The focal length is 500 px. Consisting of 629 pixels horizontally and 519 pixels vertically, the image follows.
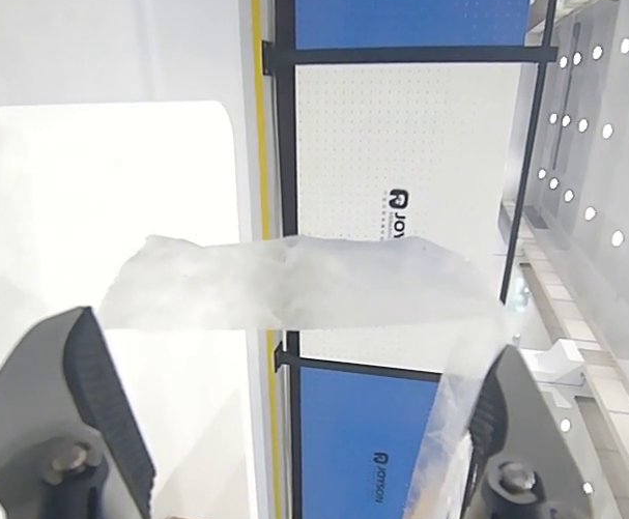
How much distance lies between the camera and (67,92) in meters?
1.103

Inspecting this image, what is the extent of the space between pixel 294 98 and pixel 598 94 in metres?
5.257

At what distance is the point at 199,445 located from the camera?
1.241 ft

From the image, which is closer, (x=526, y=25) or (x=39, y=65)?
(x=39, y=65)

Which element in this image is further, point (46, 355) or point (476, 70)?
point (476, 70)

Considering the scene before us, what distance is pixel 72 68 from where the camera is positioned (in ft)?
3.660

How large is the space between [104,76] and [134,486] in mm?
1315

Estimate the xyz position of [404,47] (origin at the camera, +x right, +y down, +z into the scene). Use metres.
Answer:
(0.361, -0.850, 2.152)

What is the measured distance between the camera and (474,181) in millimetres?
2235

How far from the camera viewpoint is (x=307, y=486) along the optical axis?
297.4cm

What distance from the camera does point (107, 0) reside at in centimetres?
122.9

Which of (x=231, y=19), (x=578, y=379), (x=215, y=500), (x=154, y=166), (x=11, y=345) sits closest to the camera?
(x=11, y=345)

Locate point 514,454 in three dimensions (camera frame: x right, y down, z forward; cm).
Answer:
(3.9, 3.8, 9.2)

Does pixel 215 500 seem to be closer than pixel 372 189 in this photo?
Yes

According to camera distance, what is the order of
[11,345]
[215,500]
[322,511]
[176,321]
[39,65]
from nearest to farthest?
1. [176,321]
2. [11,345]
3. [215,500]
4. [39,65]
5. [322,511]

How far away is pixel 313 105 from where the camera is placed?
230.1 cm

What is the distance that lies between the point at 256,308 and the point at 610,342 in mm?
6762

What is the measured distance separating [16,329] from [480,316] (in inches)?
7.36

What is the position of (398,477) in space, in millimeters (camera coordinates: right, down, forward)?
(503, 1279, 2781)

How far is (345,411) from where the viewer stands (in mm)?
2742

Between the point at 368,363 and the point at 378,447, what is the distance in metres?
0.547

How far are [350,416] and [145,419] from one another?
258.3 cm

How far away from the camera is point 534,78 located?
2.082 meters
